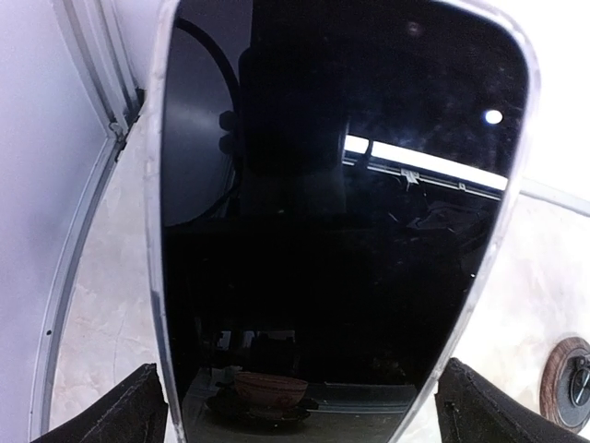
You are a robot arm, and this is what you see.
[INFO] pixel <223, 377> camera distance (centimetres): 7.8
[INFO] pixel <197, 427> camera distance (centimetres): 8.6
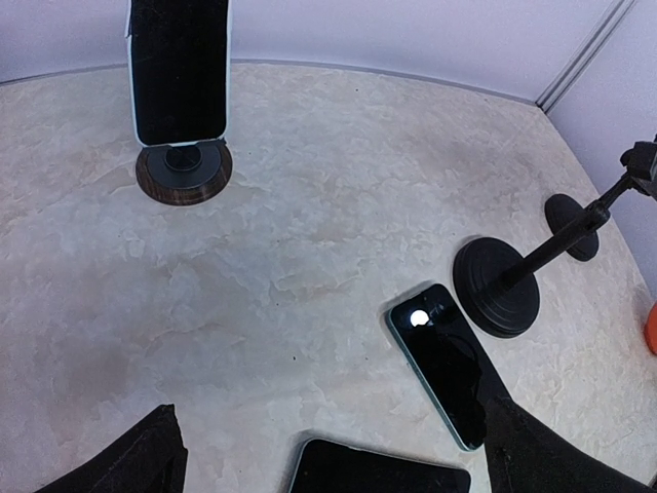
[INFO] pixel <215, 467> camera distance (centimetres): 20.7
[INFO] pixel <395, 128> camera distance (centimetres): 44.4
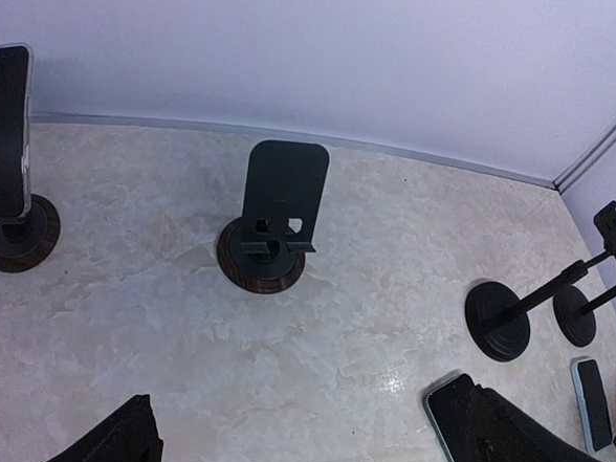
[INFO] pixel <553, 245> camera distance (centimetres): 59.6
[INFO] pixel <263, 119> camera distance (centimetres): 51.5
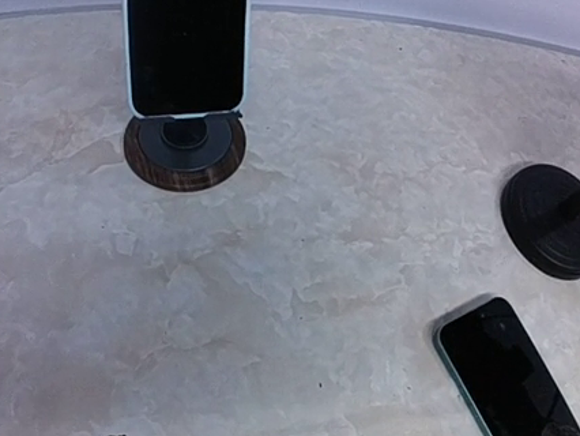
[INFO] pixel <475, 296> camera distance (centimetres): 33.7
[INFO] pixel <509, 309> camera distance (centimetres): 32.3
